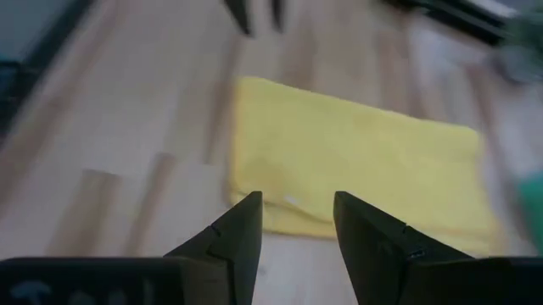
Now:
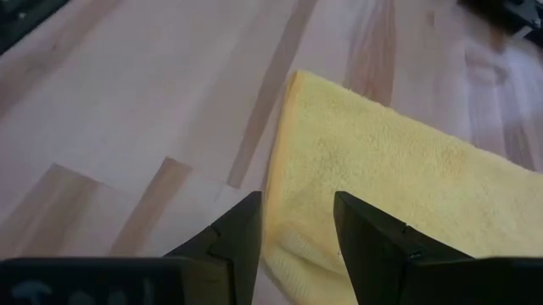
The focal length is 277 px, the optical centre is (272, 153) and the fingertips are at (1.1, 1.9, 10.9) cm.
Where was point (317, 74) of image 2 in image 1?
[256, 76]
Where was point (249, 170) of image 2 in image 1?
[217, 151]
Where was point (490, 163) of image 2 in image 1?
[394, 119]
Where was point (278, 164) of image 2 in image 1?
[237, 143]
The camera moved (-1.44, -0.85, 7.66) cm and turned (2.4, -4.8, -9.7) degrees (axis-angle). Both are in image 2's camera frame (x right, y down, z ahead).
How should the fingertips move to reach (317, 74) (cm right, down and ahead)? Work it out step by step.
Same point in image 1: (256, 76)
Lens distortion: small
Corrected for the turn = (256, 76) rotated by (-2.4, 4.8, 9.7) degrees = (291, 89)
Parallax in x = 291 - 317 = -26 px
Pixels from centre = 291 - 272 = 19 px
Depth = (focal length * move right - pixels from centre * move ahead) / parallax = (277 * (-1.44) - 19 * 7.66) / (-26) = (-398.88 - 145.54) / (-26) = -544.42 / (-26) = 20.9 cm
Right of the camera = (x - centre x) * depth / focal length = (317 - 272) * 20.9 / 277 = 3.4 cm
Down from the camera = (y - centre y) * depth / focal length = (74 - 153) * 20.9 / 277 = -6.0 cm
From the fingertips = (right, down, depth) - fingertips = (3.4, -6.0, 20.9) - (1.1, 1.9, 10.9) = (2.3, -7.9, 10.0) cm
Between the fingers? no
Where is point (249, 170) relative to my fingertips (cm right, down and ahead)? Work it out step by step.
Same point in image 1: (217, 151)
Lens distortion: small
Corrected for the turn = (217, 151) rotated by (-2.4, 4.8, 9.7) degrees = (241, 155)
Parallax in y = 155 - 170 = -15 px
Pixels from centre = 155 - 153 = 2 px
Depth = (focal length * move down - pixels from centre * move ahead) / parallax = (277 * (-0.85) - 2 * 7.66) / (-15) = (-235.45 - 15.32) / (-15) = -250.77 / (-15) = 16.7 cm
Right of the camera = (x - centre x) * depth / focal length = (249 - 272) * 16.7 / 277 = -1.4 cm
Down from the camera = (y - centre y) * depth / focal length = (170 - 153) * 16.7 / 277 = 1.0 cm
From the fingertips = (right, down, depth) - fingertips = (-1.4, 1.0, 16.7) - (1.1, 1.9, 10.9) = (-2.5, -0.9, 5.8) cm
Between the fingers? no
